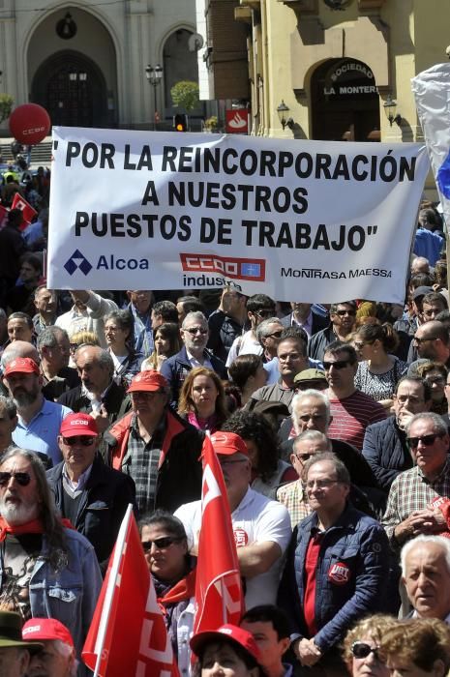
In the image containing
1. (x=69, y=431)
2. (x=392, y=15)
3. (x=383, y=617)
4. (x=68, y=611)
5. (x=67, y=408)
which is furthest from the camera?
(x=392, y=15)

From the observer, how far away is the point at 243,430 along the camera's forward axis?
1240cm

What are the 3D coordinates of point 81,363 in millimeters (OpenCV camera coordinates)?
(-871, 150, 15114)

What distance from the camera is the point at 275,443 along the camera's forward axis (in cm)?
1251

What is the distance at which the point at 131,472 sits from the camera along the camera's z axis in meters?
13.0

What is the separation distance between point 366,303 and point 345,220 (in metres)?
4.39

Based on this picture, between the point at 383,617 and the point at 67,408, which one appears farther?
the point at 67,408

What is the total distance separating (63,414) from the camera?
14.2m

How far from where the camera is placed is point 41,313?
20692 mm

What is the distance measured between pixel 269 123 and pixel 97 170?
116 ft

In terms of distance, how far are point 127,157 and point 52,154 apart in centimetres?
48

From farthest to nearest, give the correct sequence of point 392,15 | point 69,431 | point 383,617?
1. point 392,15
2. point 69,431
3. point 383,617

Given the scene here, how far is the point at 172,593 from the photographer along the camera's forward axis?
10.5 m

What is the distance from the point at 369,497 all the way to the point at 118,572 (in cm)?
321

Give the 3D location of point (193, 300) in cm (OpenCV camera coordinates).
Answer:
(-25, -30, 1977)

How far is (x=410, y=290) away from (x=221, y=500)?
1168 cm

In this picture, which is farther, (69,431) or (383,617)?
(69,431)

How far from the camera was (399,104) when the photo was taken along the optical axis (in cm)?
4412

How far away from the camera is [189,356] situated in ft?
56.2

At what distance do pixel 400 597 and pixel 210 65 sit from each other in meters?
58.6

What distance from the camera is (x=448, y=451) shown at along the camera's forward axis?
1270 cm

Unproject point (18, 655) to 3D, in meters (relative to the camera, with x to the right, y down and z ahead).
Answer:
(-0.68, 1.05, 8.23)

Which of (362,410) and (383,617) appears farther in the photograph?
(362,410)
